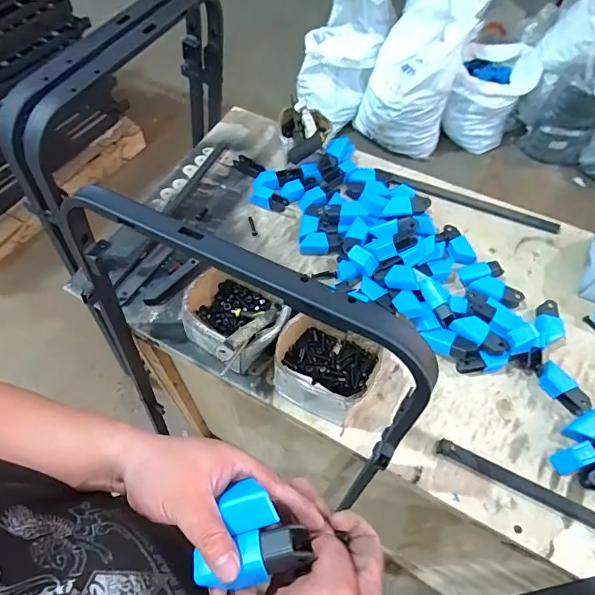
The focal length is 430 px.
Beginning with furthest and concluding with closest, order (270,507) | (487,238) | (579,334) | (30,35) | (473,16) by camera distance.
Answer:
(473,16)
(30,35)
(487,238)
(579,334)
(270,507)

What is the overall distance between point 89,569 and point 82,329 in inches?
58.52

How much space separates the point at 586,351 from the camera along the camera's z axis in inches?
30.61

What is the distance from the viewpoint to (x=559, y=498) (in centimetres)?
63.3

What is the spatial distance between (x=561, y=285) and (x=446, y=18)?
63.38 inches

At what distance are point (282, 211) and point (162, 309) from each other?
31.9 cm

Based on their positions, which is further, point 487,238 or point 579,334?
point 487,238

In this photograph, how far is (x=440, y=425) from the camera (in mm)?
680

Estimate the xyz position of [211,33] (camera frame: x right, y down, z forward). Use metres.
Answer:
(-0.174, -0.515, 0.873)

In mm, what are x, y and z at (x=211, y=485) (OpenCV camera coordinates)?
(-65, 141, 311)

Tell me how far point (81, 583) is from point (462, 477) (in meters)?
0.552

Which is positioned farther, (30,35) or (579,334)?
(30,35)

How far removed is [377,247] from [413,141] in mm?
1542

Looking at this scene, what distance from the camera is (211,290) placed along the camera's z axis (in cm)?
76.0

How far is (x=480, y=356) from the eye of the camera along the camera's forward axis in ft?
2.362

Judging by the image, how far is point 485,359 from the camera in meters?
0.717

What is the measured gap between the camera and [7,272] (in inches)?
65.03

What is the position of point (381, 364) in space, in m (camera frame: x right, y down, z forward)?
(0.131, 0.109, 0.706)

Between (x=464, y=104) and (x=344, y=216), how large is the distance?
5.255 ft

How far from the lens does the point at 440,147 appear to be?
234.2 centimetres

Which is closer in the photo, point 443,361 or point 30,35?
point 443,361

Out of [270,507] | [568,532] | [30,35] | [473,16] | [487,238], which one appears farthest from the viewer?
[473,16]

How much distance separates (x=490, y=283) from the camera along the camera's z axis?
0.810 meters
